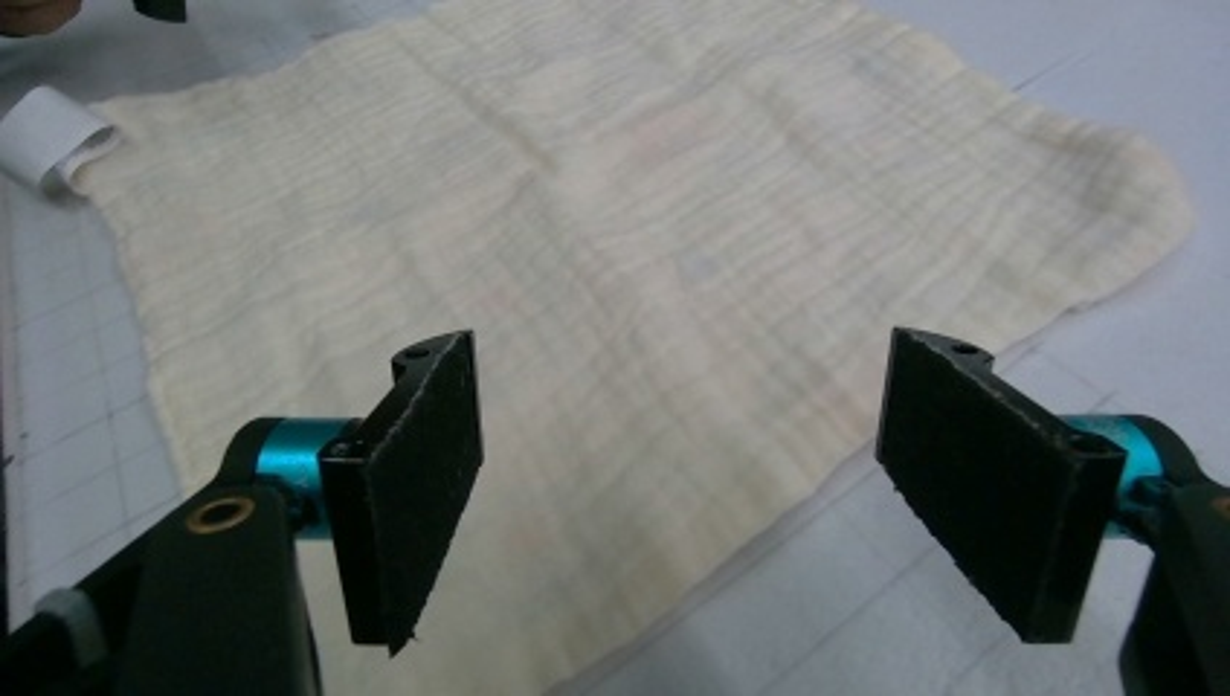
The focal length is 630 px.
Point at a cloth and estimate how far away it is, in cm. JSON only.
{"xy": [671, 187], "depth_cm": 21.2}
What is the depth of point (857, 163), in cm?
21.0
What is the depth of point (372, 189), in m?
0.228
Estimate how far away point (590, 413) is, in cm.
16.2
